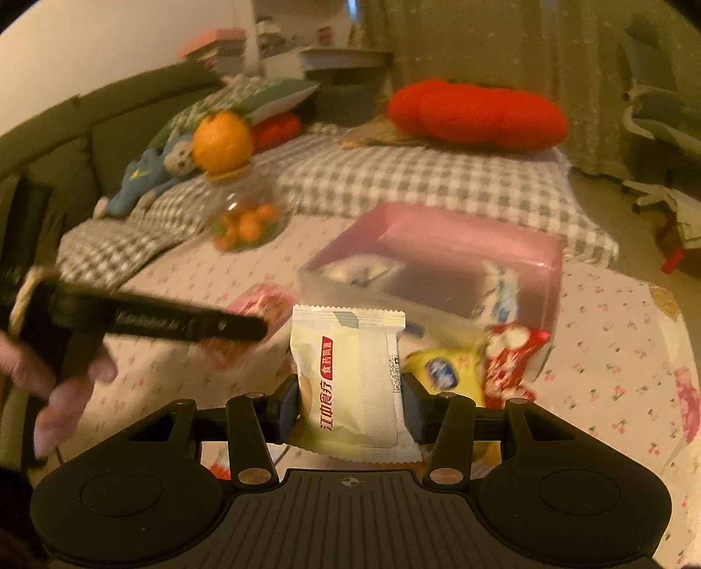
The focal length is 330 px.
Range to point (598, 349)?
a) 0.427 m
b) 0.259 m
b
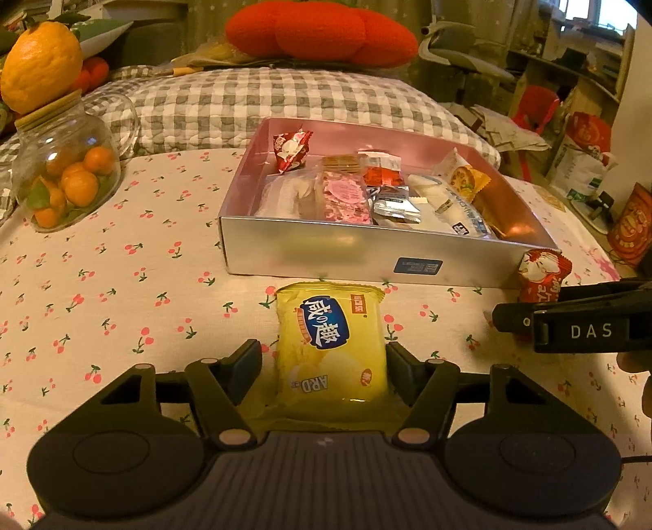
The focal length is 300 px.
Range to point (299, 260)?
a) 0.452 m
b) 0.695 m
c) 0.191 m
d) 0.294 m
c
